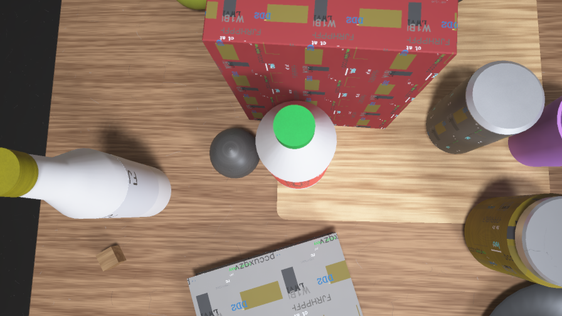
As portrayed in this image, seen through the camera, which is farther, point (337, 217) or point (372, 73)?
point (337, 217)

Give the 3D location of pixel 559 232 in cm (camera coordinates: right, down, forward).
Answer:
(22.8, 6.1, 32.1)

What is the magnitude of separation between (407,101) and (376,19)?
11.9cm

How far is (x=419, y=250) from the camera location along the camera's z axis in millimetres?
441

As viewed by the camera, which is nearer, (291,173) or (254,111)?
(291,173)

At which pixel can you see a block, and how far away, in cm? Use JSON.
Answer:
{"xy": [110, 258], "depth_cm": 44.0}

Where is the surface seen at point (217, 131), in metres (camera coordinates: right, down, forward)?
(-0.077, -0.032, 0.474)

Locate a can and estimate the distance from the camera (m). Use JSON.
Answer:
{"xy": [486, 108], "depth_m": 0.334}

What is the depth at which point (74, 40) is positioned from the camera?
1.644 feet

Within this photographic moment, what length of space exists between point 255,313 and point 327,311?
7.4cm

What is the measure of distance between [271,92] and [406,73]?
0.400 feet

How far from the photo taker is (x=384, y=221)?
44.5 cm

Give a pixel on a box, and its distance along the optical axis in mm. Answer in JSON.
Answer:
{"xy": [331, 53], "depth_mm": 257}

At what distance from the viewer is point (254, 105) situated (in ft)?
1.314

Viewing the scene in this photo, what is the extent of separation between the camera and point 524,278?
35.0 centimetres

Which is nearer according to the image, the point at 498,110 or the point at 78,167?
the point at 78,167

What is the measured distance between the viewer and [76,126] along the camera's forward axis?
0.485 m

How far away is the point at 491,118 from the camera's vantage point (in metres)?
0.333

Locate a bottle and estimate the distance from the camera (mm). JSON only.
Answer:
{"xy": [85, 183], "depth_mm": 303}

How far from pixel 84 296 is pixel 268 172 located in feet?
0.842

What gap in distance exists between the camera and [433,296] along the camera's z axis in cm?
43.3
